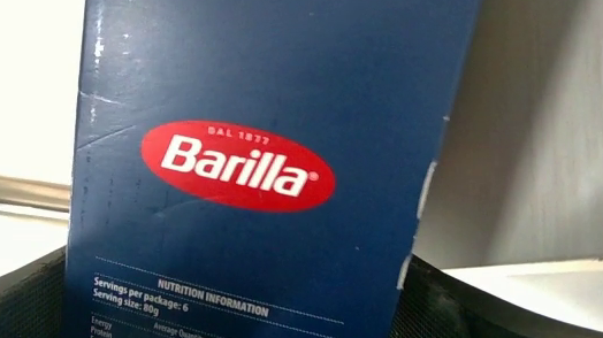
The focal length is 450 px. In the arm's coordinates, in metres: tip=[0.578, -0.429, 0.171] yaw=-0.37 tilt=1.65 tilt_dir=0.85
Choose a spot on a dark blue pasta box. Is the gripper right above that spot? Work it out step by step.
Dark blue pasta box: pixel (273, 52)
Where the gripper would land: (591, 313)
Offset right in the image ≈ 0.071 m, after correcting for the viewing angle (in raw pixels, the point is left of the landing spot)
Offset up in the image ≈ -0.038 m, after correcting for the viewing angle (in raw pixels, the point is above the landing spot)
Image right, in the arm's axes = (cos(yaw), sin(yaw)) = (cos(-0.37), sin(-0.37)) = (0.932, -0.362)
Image up, in the arm's axes = (-sin(yaw), cos(yaw)) = (0.362, 0.932)
Move = offset right · image right + offset up · image up = 0.071 · (0.932, -0.362) + (-0.038) · (0.362, 0.932) = (0.052, -0.061) m
New position = tip + move = (0.578, -0.429) + (0.052, -0.061) = (0.630, -0.490) m
Length of the move = √(0.052² + (-0.061)²) = 0.080 m
Lined up (within 0.02 m)? 0.080 ≥ 0.02, so no
